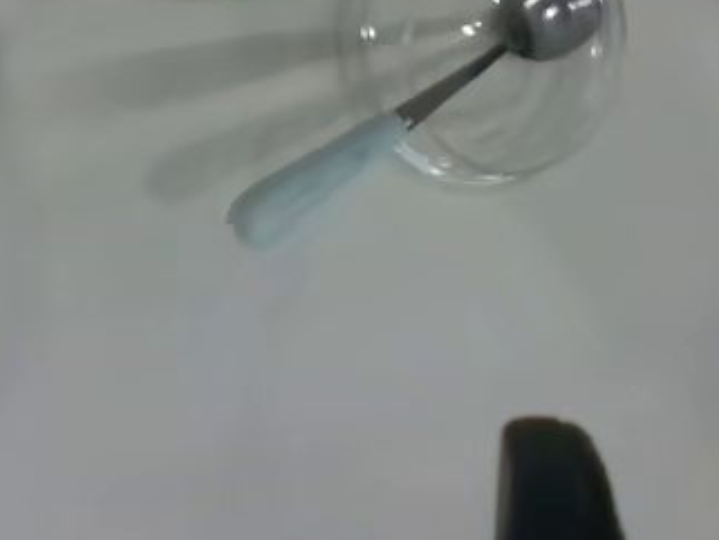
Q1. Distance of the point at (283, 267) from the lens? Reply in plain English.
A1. Along the camera's viewing axis, the point at (283, 267) is 39.3 centimeters out.

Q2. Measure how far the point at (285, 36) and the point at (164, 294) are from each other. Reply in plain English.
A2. Between the point at (285, 36) and the point at (164, 294), the distance is 7.9 centimeters.

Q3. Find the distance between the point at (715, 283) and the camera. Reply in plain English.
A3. The photo places the point at (715, 283) at a depth of 47.0 centimeters.

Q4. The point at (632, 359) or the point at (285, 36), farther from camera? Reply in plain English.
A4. Between the point at (632, 359) and the point at (285, 36), the one lying at greater depth is the point at (632, 359).

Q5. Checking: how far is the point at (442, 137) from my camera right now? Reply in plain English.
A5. In camera coordinates, the point at (442, 137) has a depth of 40.6 centimeters.

